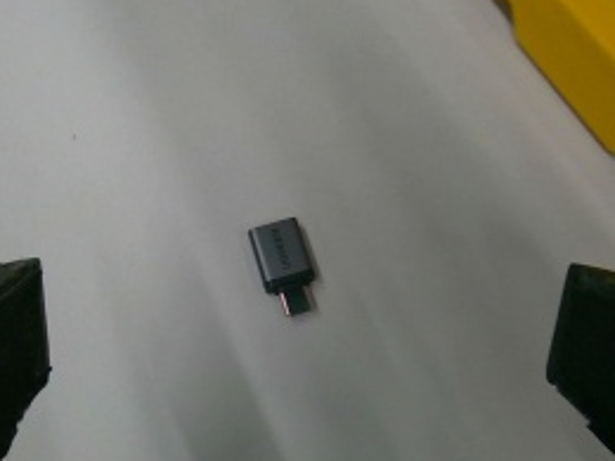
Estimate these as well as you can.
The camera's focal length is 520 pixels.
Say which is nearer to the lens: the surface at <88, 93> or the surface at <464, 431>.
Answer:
The surface at <464, 431>
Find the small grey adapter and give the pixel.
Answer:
<285, 263>
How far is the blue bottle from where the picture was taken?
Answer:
No blue bottle in this image
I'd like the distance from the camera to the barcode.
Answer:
No barcode in view
